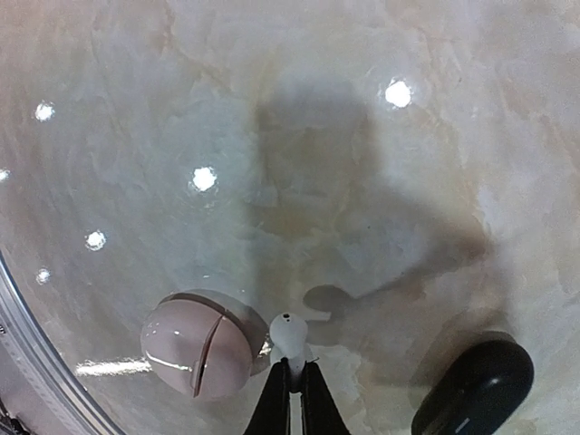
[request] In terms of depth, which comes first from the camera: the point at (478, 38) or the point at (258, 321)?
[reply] The point at (478, 38).
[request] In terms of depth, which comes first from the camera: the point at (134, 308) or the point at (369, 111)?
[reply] The point at (369, 111).
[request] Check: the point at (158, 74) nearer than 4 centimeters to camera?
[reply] Nope.
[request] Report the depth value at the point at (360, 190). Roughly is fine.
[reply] 10 centimeters.
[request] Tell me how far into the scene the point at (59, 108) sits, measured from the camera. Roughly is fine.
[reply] 11 centimeters.
